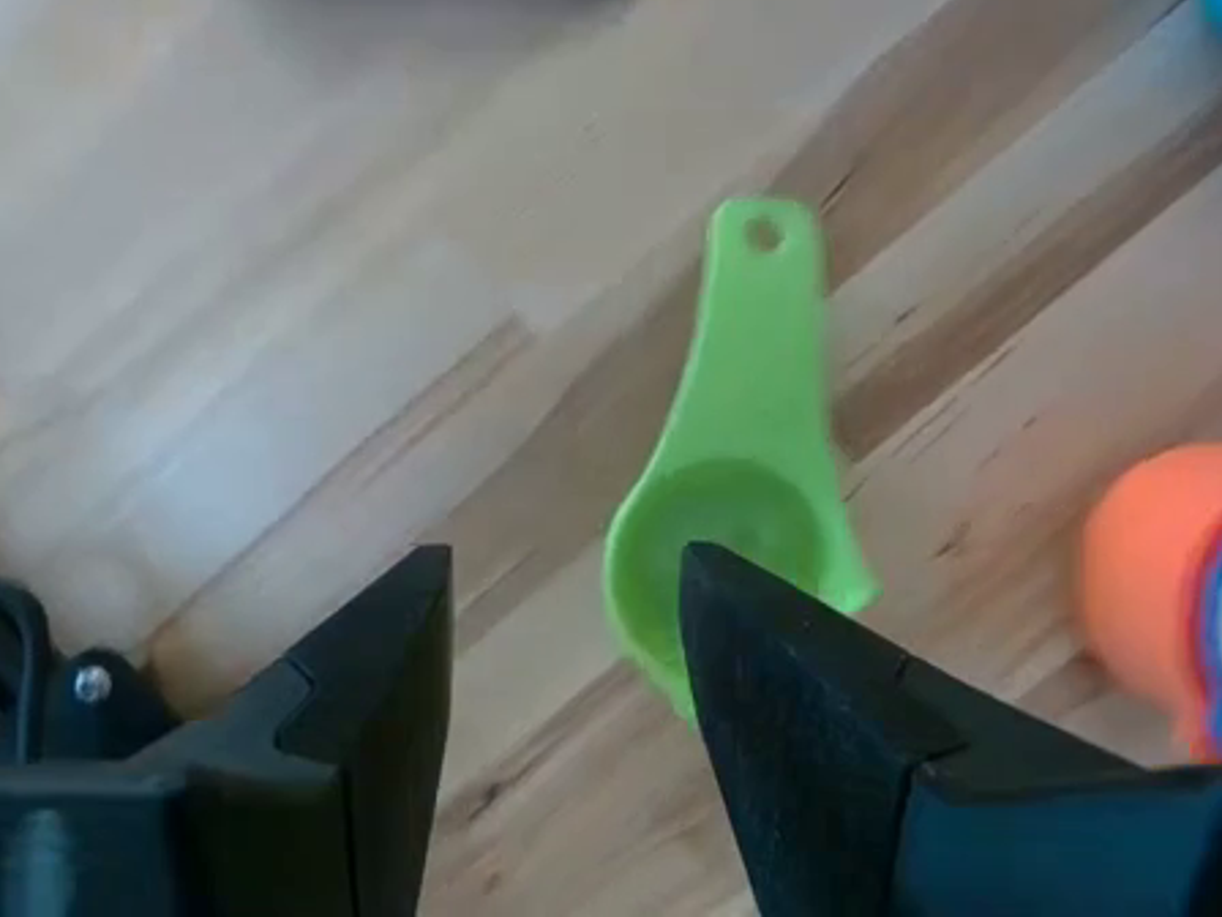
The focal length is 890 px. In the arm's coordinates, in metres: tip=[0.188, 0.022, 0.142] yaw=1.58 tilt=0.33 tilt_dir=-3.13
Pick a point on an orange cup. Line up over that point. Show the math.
Orange cup: at (1166, 508)
Spot straight below the gripper: (534, 487)
Gap right in the image ≈ 0.166 m
Gap up in the image ≈ -0.005 m
Image right, in the arm's axes = (cos(yaw), sin(yaw)) = (cos(1.58), sin(1.58)) = (-0.009, 1.000)
Image up, in the arm's axes = (-sin(yaw), cos(yaw)) = (-1.000, -0.009)
Move = gap right × image right + gap up × image up = 0.166 × (-0.009, 1.000) + (-0.005) × (-1.000, -0.009) = (0.004, 0.166) m
Target = tip + move = (0.188, 0.022) + (0.004, 0.166) = (0.192, 0.188) m
Distance to move = √(0.004² + 0.166²) = 0.166 m
Lined up before moving (within 0.02 m)? 0.166 ≥ 0.02, so no
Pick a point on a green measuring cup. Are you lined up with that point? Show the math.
Green measuring cup: at (737, 489)
Spot straight below the gripper: (534, 487)
Gap right in the image ≈ 0.054 m
Gap up in the image ≈ 0.002 m
Image right, in the arm's axes = (cos(yaw), sin(yaw)) = (cos(1.58), sin(1.58)) = (-0.009, 1.000)
Image up, in the arm's axes = (-sin(yaw), cos(yaw)) = (-1.000, -0.009)
Move = gap right × image right + gap up × image up = 0.054 × (-0.009, 1.000) + 0.002 × (-1.000, -0.009) = (-0.002, 0.054) m
Target = tip + move = (0.188, 0.022) + (-0.002, 0.054) = (0.186, 0.076) m
Distance to move = √((-0.002)² + 0.054²) = 0.054 m
Lined up (within 0.02 m)? 0.054 ≥ 0.02, so no
